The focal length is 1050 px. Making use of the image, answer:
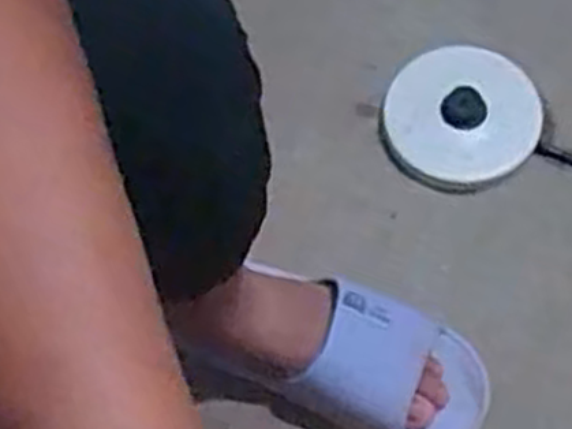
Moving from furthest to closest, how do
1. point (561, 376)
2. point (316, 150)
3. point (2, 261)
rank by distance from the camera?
1. point (316, 150)
2. point (561, 376)
3. point (2, 261)

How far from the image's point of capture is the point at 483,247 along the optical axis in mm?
810

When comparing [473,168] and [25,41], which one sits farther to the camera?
[473,168]

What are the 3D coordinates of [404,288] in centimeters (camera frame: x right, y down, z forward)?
(9.1, 5.7, 80.1)

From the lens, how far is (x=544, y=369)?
2.528 feet

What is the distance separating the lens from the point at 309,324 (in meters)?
0.735

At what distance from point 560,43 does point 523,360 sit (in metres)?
0.276

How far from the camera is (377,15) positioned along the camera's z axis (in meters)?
0.911

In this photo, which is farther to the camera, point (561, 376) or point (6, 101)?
point (561, 376)

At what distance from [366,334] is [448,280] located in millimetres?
102

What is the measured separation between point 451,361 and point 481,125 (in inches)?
7.85

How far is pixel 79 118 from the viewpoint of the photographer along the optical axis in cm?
28.3

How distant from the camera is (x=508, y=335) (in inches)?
30.82

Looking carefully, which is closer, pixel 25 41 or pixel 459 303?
pixel 25 41

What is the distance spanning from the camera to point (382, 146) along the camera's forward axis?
0.850m

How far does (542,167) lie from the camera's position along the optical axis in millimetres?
833

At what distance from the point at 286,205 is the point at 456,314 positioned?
0.518 feet

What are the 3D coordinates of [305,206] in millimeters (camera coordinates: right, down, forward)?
(15, -6, 831)

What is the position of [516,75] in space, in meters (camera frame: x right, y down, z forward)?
(0.187, -0.111, 0.862)

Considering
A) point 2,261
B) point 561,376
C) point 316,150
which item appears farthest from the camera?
point 316,150

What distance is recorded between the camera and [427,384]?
73.7 centimetres

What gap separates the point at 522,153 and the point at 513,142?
0.036ft

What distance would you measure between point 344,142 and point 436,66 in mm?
98
